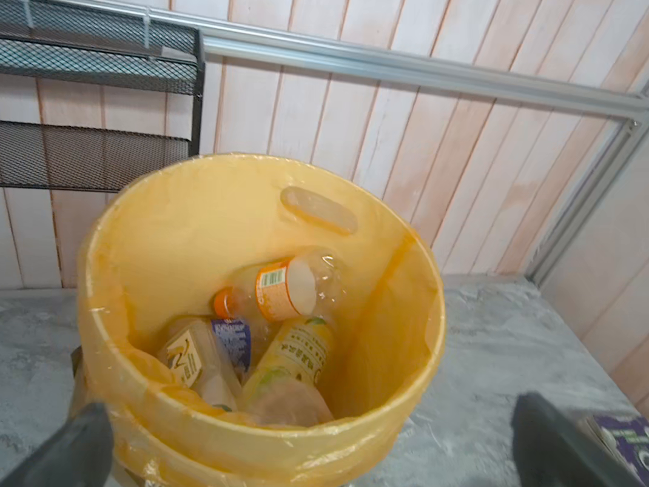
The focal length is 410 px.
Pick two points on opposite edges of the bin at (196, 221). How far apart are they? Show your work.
Real size ≈ 22.5 cm
Edge pixels: (81, 337), (444, 337)
Size in the image = 444 - 81 = 363 px
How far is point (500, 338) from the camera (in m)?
0.71
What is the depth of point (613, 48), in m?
0.64
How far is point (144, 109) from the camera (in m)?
0.52
